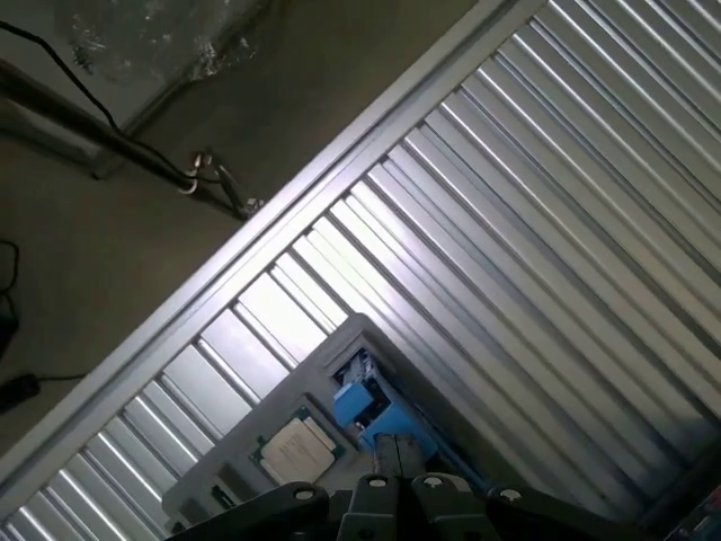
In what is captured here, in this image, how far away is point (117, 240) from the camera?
1191 millimetres

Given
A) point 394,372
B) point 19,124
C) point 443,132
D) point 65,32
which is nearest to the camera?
point 394,372

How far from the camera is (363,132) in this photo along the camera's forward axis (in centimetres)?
34.0

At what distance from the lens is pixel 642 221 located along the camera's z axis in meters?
0.33

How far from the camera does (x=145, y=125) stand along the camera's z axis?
1.19 metres

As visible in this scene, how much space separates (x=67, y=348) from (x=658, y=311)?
132.7 centimetres

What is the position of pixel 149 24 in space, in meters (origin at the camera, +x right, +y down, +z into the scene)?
(-0.490, -0.586, 1.021)

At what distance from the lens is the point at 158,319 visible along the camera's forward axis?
33.4 centimetres

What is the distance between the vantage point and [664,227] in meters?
0.33

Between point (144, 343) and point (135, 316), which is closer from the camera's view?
point (144, 343)

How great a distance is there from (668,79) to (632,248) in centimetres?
13.7

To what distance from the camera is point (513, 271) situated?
333 millimetres

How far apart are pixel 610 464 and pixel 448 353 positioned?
14.5cm

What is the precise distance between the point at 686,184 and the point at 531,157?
120 mm

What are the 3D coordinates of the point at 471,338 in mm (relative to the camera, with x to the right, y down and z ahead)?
(83, 47, 330)

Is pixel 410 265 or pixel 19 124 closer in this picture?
pixel 410 265

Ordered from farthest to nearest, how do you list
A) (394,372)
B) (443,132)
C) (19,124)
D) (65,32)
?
(65,32), (19,124), (443,132), (394,372)

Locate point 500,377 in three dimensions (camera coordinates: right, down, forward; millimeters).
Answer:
(105, 75, 329)

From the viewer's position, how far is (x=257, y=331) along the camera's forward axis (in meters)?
0.34

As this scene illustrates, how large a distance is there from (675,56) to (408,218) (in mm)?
244

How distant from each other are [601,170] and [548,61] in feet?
0.31

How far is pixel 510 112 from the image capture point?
0.34 metres

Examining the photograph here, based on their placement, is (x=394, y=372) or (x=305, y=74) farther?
(x=305, y=74)
